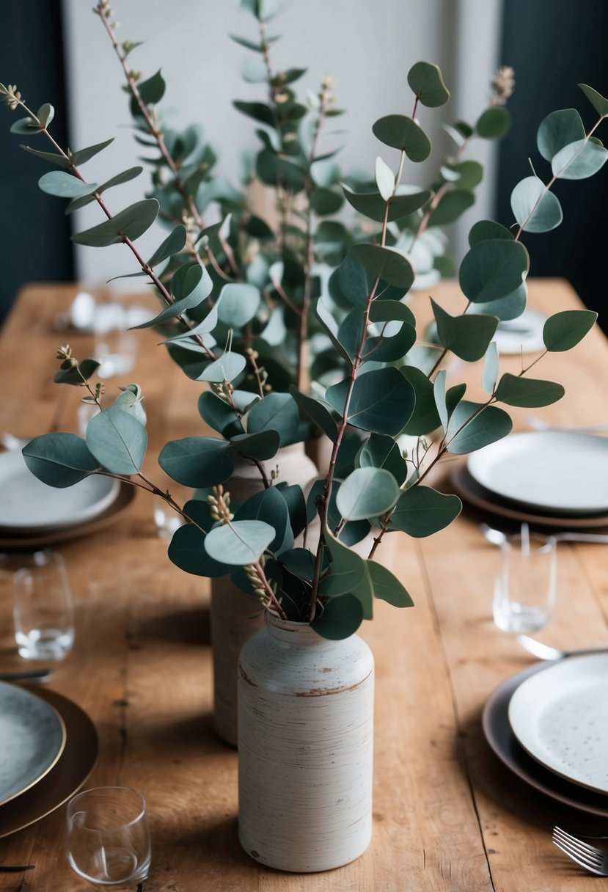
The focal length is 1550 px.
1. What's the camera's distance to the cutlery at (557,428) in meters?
It's 1.98 m away.
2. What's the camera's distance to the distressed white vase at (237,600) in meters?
It's 1.27 m away.
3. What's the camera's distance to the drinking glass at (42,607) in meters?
It's 1.49 m away.
